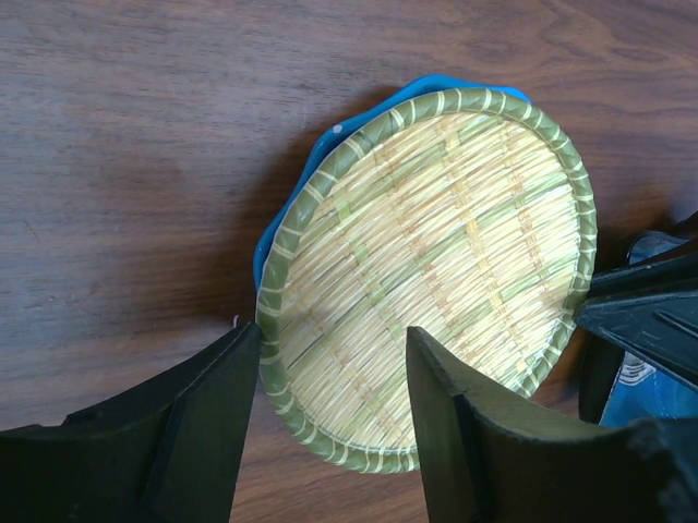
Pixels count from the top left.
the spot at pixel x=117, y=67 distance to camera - 149 mm
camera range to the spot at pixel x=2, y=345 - 154 mm
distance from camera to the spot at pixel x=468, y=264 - 198 mm
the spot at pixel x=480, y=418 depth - 72 mm
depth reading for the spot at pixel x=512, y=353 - 226 mm
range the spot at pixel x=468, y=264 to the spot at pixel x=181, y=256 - 126 mm
